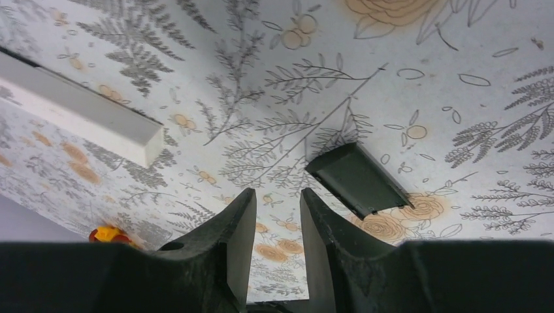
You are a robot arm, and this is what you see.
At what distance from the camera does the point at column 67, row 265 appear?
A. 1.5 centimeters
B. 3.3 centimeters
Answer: B. 3.3 centimeters
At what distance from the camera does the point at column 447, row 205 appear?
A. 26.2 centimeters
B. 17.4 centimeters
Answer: B. 17.4 centimeters
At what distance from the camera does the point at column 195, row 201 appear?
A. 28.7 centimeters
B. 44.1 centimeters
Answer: A. 28.7 centimeters
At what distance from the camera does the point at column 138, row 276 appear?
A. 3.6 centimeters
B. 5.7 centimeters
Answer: A. 3.6 centimeters
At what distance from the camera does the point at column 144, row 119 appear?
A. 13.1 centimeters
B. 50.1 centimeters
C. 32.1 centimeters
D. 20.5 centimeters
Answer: D. 20.5 centimeters
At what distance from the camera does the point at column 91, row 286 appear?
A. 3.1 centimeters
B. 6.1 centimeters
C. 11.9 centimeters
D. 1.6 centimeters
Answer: A. 3.1 centimeters
